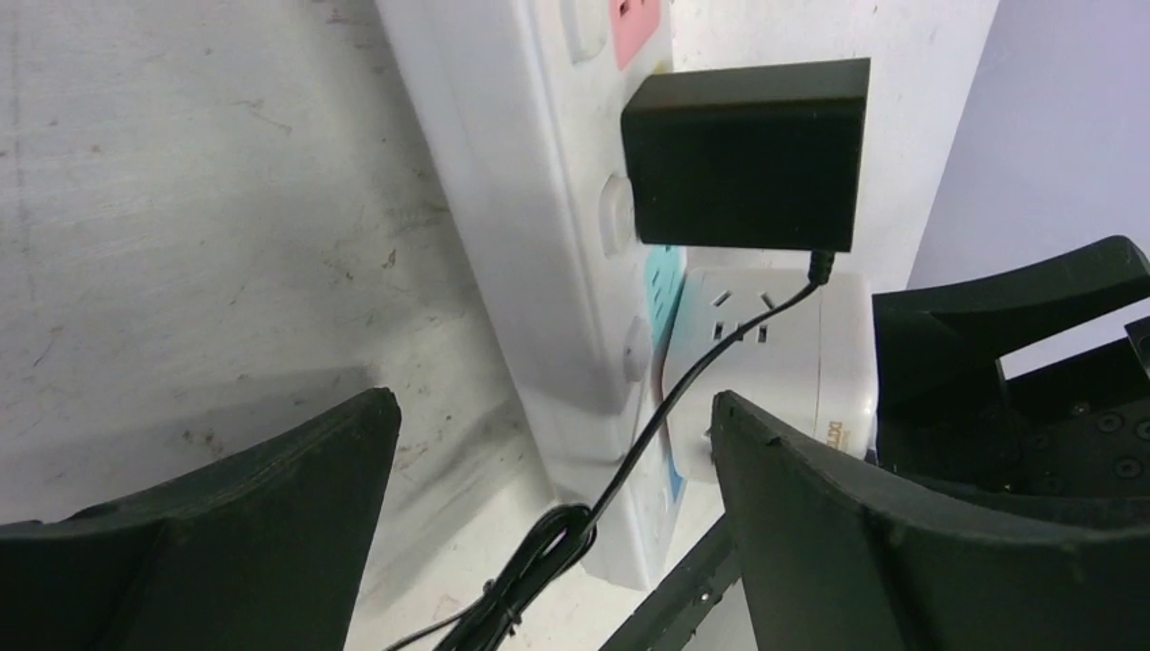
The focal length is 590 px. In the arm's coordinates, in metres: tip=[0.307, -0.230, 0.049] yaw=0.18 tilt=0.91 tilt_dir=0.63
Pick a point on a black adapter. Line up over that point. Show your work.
Black adapter: pixel (746, 149)
Going straight down, the gripper lands at: (551, 399)
Offset right in the image ≈ 0.029 m
Offset up in the image ≈ 0.062 m
Image right, in the arm's axes = (cos(yaw), sin(yaw)) = (cos(0.18), sin(0.18)) = (0.984, 0.179)
Image up, in the arm's axes = (-sin(yaw), cos(yaw)) = (-0.179, 0.984)
Move = offset right × image right + offset up × image up = 0.029 × (0.984, 0.179) + 0.062 × (-0.179, 0.984) = (0.017, 0.066) m
Goal = tip + move = (0.307, -0.230) + (0.017, 0.066) = (0.324, -0.164) m
Length of the move = √(0.017² + 0.066²) = 0.068 m
Already lined up (within 0.02 m)? 0.068 ≥ 0.02, so no
